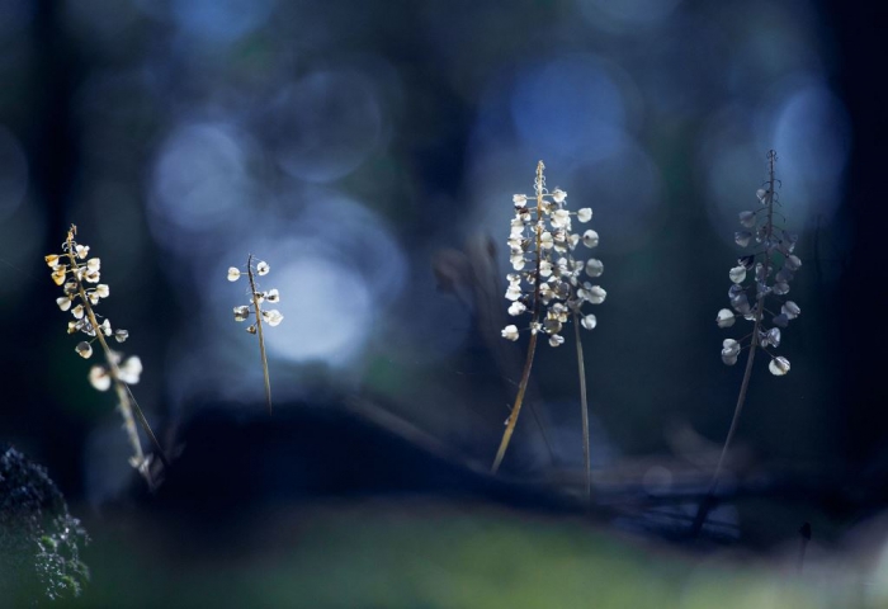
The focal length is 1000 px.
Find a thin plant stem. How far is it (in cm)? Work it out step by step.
Location: (749, 364)
Opposite edges: (695, 536), (775, 155)
Span in pixels = sqrt((775 - 695)^2 + (536 - 155)^2) = 389 px
Actual span: about 13.0 cm
Depth = focal length * actual span / span in pixels = 1000 * 13.0 / 389 = 33.4 cm
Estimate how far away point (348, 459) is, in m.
0.326
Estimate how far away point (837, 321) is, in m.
0.455
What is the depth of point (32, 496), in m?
0.319
